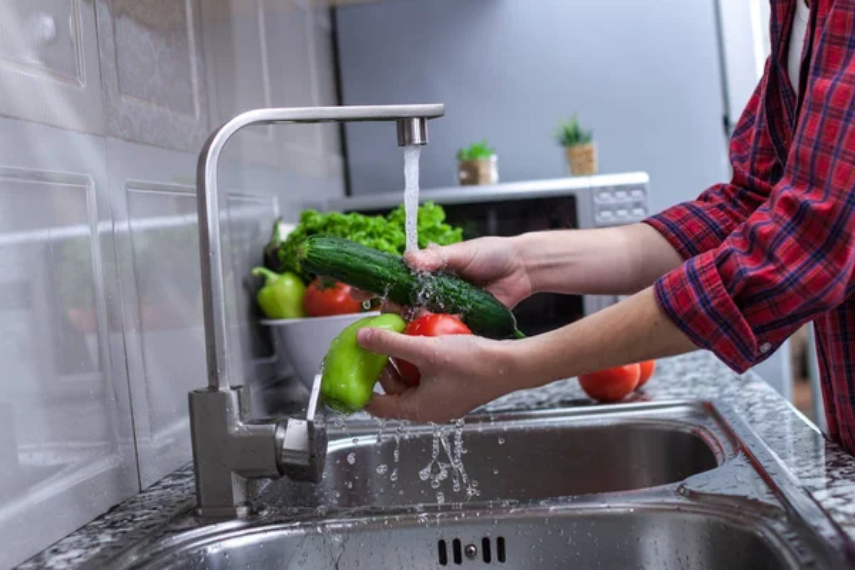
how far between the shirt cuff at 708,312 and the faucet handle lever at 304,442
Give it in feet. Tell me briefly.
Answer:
Best guess: 1.2 feet.
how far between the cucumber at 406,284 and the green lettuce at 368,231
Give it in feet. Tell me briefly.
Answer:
Best guess: 1.6 feet.
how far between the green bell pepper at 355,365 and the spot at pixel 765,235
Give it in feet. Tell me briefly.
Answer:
Best guess: 1.2 feet.
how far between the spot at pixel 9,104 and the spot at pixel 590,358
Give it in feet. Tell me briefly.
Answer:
Best guess: 1.7 feet.
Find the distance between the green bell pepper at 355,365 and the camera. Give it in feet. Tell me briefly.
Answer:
4.4 feet.
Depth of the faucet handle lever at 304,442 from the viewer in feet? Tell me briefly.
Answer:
I'd estimate 4.3 feet.
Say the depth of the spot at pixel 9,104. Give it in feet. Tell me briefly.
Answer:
Looks like 4.2 feet.
